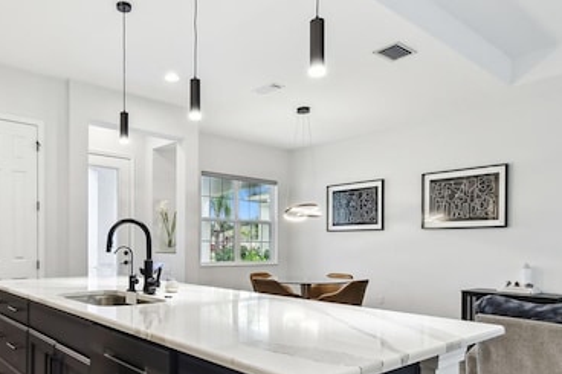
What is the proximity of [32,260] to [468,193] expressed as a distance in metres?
5.19

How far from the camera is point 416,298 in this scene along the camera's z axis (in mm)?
6295

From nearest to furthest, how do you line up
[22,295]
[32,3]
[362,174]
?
[22,295] < [32,3] < [362,174]

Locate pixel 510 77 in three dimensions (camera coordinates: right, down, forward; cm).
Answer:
(232, -110, 521)

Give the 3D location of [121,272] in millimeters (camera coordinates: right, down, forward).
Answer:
(-2249, 1198, 5901)

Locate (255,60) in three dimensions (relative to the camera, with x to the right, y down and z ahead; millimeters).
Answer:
(-267, -1163, 4333)

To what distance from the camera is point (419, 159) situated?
655cm

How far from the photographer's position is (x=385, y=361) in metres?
1.11

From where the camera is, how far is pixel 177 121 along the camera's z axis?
5.59 metres

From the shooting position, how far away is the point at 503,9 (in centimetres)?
420

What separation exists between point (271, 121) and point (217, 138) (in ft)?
3.63

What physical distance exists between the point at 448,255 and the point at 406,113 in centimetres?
191

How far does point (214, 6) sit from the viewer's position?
11.1 feet

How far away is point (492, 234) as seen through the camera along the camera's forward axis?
5760mm

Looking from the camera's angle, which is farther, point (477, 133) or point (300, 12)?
point (477, 133)

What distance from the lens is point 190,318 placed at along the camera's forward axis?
63.5 inches

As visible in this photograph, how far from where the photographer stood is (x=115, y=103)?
495cm

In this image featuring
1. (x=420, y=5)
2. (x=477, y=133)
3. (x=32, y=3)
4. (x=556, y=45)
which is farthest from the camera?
(x=477, y=133)

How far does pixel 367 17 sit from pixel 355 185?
3788mm

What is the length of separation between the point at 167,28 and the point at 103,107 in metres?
1.62

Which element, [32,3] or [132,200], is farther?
[132,200]

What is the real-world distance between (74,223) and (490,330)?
409 cm

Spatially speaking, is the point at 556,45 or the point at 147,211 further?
the point at 147,211
